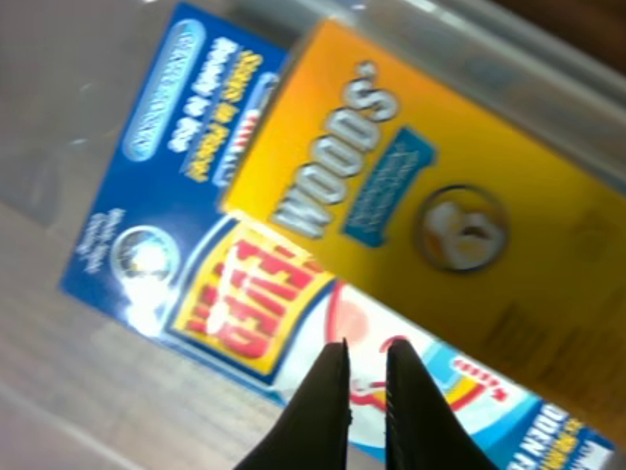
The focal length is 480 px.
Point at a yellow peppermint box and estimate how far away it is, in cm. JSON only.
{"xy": [435, 207], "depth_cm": 8.4}
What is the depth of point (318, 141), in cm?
8.5
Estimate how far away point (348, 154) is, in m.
0.09
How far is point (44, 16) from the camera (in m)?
0.17
